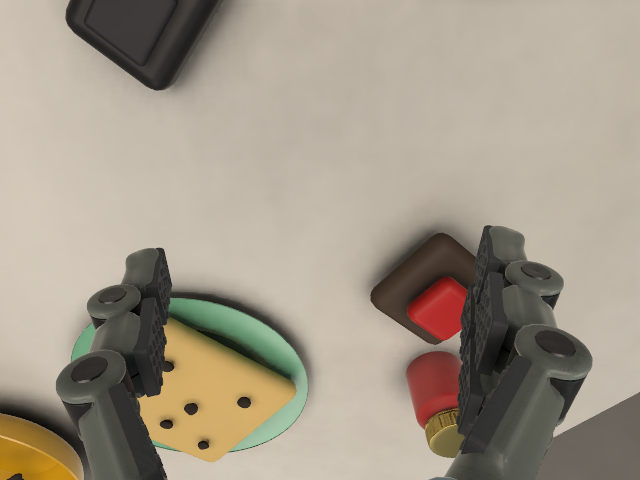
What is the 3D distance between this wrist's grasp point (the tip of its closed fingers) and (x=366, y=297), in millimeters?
296

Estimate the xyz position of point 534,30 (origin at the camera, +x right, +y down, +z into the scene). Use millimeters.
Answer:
(172, -168, 295)

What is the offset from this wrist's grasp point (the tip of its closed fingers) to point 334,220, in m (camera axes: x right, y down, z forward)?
(0.016, -0.032, 0.234)

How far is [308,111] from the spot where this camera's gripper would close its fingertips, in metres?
0.218

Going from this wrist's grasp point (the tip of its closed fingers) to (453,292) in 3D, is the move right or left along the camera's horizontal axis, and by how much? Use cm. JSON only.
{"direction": "right", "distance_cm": 12.7}

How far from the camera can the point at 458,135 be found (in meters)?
0.337

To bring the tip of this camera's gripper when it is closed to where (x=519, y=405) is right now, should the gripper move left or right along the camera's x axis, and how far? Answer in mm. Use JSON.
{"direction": "right", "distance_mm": 38}

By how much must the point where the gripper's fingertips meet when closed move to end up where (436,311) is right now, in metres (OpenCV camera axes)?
(0.114, 0.057, 0.212)

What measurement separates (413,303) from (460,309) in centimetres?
4.4

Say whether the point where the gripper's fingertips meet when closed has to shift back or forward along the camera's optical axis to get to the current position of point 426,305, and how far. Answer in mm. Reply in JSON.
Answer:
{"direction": "forward", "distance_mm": 211}

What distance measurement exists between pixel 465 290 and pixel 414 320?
2.25 inches

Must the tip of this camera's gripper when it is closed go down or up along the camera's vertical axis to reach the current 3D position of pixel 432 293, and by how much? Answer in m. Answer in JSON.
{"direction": "down", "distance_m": 0.039}

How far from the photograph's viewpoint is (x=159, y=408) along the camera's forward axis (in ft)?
1.498

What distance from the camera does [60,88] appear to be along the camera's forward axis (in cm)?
31.0

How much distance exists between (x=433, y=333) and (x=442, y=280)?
2.37 inches

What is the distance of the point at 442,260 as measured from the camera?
1.167 ft

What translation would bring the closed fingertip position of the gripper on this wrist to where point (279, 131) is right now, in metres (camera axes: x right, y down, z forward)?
(-0.036, -0.110, 0.187)

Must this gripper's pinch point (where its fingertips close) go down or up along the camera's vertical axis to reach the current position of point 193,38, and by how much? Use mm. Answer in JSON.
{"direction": "up", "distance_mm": 160}

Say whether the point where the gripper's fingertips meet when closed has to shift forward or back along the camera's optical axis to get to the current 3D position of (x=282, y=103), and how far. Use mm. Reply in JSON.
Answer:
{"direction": "forward", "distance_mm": 175}

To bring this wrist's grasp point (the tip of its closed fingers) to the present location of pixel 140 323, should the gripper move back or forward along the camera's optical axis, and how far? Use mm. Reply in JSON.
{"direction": "back", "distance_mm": 41}
